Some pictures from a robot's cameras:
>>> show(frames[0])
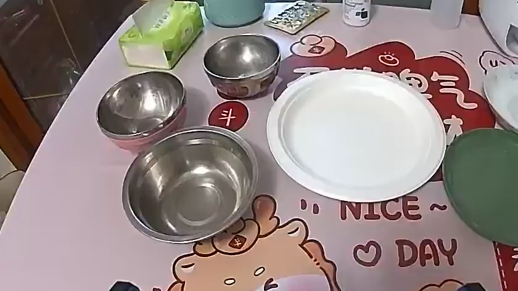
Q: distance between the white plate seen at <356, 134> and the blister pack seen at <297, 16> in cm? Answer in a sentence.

The segment joining the white plate seen at <356, 134> and the blister pack seen at <297, 16> has a length of 31.4 centimeters.

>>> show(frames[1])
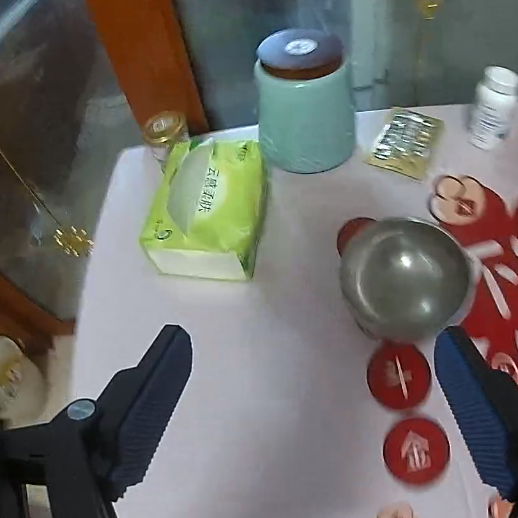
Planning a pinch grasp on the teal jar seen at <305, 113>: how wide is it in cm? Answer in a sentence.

The physical width of the teal jar seen at <305, 113> comes out to 10.0 centimeters.

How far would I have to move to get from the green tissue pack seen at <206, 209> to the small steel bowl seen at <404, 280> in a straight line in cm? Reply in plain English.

Straight-line distance, the green tissue pack seen at <206, 209> to the small steel bowl seen at <404, 280>: 19.2 centimeters.

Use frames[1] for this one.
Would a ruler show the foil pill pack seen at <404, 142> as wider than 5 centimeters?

yes

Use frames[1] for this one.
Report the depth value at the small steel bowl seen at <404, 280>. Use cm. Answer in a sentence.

The small steel bowl seen at <404, 280> lies at roughly 33.6 centimeters from the camera.

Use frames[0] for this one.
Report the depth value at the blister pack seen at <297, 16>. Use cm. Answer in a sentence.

From where the picture was taken, the blister pack seen at <297, 16> is about 66.2 centimeters away.

